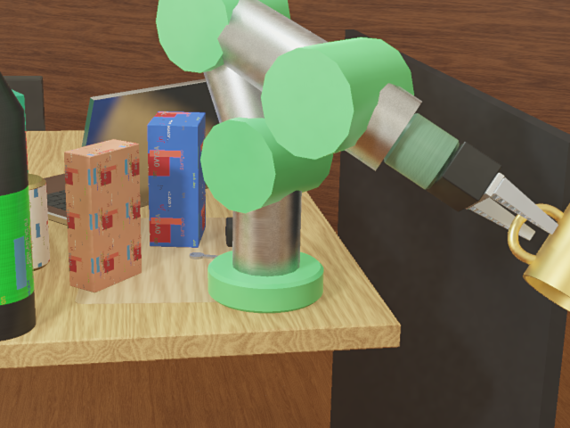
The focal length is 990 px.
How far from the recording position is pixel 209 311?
3.659 feet

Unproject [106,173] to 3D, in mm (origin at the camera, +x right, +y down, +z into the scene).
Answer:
(-206, -47, 1141)

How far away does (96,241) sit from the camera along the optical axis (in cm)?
114.7

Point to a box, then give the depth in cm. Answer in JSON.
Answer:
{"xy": [176, 179], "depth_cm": 129.8}

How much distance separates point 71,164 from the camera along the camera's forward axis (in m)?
1.131

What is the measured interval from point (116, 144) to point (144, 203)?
1.096 feet

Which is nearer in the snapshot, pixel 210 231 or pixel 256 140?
pixel 256 140

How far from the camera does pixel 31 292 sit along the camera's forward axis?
3.443 feet

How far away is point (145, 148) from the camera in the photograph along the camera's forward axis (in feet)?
4.725

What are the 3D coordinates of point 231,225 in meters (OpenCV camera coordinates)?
(-0.072, 0.015, 1.318)

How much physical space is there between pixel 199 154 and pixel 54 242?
0.757 ft

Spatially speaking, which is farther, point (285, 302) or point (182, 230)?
point (182, 230)

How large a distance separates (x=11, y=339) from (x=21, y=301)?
0.040 m

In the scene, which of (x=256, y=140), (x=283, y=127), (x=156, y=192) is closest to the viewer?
(x=283, y=127)

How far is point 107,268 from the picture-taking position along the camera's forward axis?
3.844 feet

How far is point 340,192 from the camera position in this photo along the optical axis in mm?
2141

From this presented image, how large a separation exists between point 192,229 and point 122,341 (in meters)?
0.299

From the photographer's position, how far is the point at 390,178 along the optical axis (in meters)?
1.748
